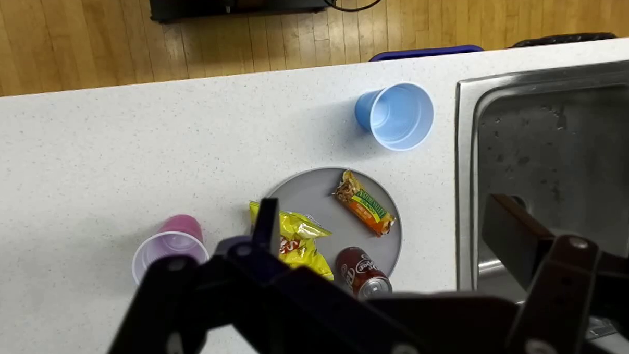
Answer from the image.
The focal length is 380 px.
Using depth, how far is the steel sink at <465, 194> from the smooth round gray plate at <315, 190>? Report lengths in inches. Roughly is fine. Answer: 11
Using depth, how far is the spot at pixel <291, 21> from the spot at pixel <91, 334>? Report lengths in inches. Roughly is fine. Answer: 45
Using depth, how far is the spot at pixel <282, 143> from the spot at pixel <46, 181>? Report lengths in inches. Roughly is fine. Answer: 13
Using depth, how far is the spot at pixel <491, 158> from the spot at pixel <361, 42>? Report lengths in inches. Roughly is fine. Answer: 32
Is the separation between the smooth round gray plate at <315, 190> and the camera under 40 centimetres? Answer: No
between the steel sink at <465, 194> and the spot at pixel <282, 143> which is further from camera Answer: steel sink at <465, 194>
